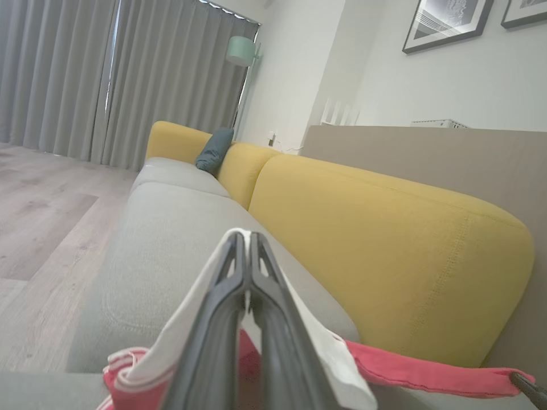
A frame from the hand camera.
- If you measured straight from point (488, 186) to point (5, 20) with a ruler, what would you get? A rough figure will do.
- approx 409 centimeters
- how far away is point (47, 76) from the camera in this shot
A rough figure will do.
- 271 centimeters from the camera.
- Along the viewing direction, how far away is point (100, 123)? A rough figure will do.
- I'd say 302 centimeters.
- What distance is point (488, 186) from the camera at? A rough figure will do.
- Looks like 82 centimeters.
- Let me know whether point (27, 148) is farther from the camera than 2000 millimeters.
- yes
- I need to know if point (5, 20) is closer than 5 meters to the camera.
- yes
